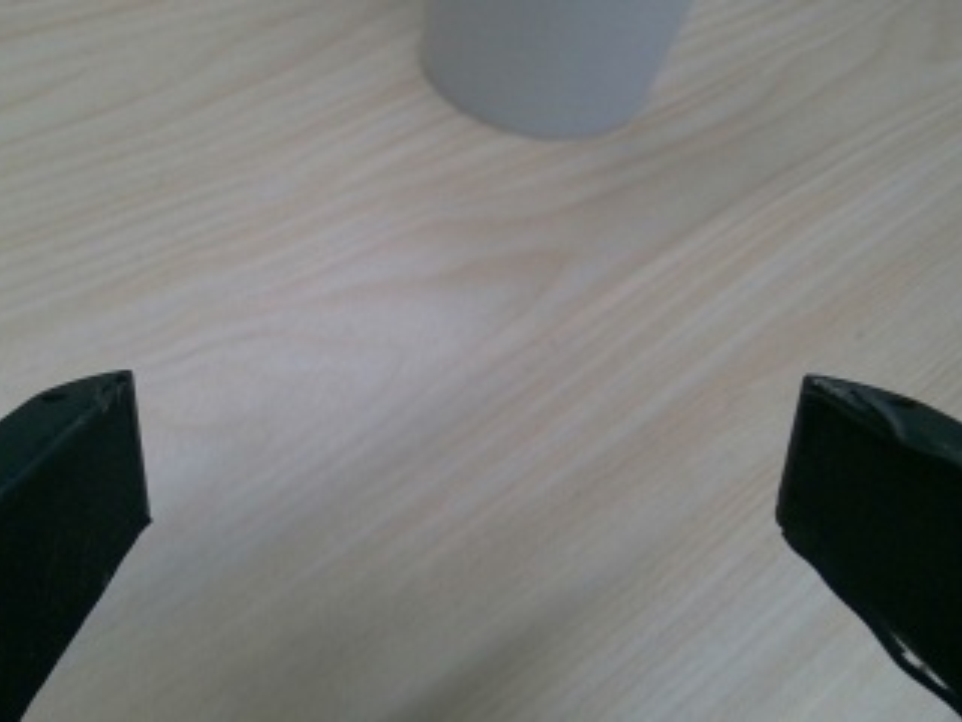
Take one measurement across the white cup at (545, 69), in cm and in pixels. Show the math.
Real span ≈ 7.3 cm
Edge pixels: (425, 69), (656, 69)
Apparent span = 656 − 425 = 231 px
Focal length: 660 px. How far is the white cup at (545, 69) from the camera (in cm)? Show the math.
Distance from the camera = focal length × real span ÷ apparent span = 660 × 7.3 ÷ 231 = 20.9 cm
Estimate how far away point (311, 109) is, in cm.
21.0
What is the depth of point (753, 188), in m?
0.209
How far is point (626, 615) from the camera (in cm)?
13.7
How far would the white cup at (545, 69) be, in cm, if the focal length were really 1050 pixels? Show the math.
Distance from the camera = focal length × real span ÷ apparent span = 1050 × 7.3 ÷ 231 = 33.2 cm
